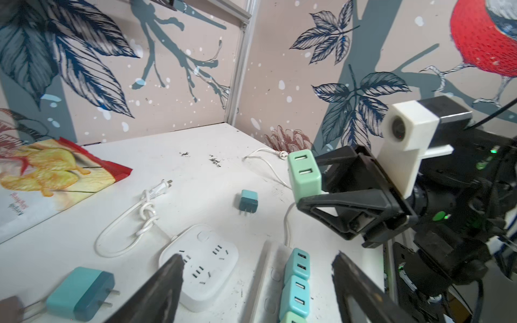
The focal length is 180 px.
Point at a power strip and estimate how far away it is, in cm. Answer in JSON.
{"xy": [209, 255], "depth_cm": 27.8}
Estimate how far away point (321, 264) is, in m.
0.358
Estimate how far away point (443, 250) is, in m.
0.300
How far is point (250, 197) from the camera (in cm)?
42.5
